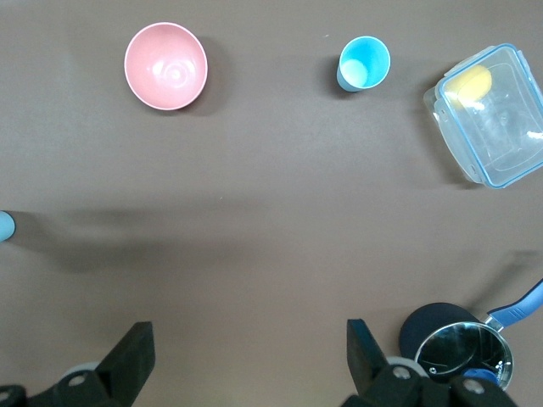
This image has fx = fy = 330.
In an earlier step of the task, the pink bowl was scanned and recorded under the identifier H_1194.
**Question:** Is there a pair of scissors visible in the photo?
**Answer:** No, there is not.

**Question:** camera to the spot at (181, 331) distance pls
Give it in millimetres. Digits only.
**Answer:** 652

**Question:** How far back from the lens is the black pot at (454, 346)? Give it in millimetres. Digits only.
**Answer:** 609

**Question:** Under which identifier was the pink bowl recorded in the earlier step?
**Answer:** The pink bowl was recorded under the identifier H_1194.

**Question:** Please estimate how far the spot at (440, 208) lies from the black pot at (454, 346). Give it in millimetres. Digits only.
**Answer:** 261

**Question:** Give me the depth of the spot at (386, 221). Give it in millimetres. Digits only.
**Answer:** 611

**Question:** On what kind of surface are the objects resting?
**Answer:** A plain greyish-brown surface

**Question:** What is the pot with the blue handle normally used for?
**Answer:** It is normally used for heating or cooking food and liquids.

